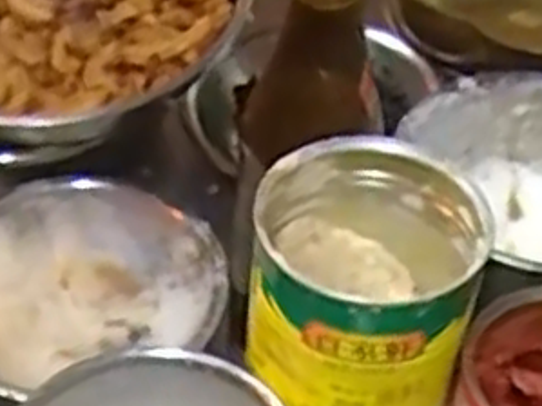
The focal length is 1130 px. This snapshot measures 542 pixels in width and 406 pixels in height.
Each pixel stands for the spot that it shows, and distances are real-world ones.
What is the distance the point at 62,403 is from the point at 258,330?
0.339 ft

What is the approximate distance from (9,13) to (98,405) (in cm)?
31.2

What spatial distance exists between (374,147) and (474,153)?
0.199 metres

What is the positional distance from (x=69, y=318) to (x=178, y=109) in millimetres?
183

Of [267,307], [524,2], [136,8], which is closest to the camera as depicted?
[267,307]

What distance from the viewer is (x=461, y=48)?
74.9cm

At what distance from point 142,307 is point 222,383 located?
14.0 centimetres

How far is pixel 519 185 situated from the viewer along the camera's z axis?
71.4 cm

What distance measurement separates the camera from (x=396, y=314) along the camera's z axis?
465mm

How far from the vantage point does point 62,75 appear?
70.3 centimetres

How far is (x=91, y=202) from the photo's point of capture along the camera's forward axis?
2.283 ft

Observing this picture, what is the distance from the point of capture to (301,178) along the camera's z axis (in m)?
0.531

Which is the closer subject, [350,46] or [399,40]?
[350,46]

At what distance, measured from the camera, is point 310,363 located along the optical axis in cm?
49.7

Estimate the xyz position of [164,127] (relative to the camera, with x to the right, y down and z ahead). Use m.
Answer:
(-0.072, -0.051, 0.765)

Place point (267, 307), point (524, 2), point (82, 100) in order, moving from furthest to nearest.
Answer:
point (524, 2)
point (82, 100)
point (267, 307)

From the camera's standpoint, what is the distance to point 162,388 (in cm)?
55.5

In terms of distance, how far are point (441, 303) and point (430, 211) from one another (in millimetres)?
79

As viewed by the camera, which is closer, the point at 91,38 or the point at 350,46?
the point at 350,46

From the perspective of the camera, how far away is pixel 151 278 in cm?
69.4

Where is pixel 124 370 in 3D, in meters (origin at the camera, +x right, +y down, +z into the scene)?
(-0.072, 0.082, 0.545)

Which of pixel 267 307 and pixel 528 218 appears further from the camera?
pixel 528 218

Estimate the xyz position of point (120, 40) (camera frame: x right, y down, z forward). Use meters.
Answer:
(-0.095, -0.102, 0.713)
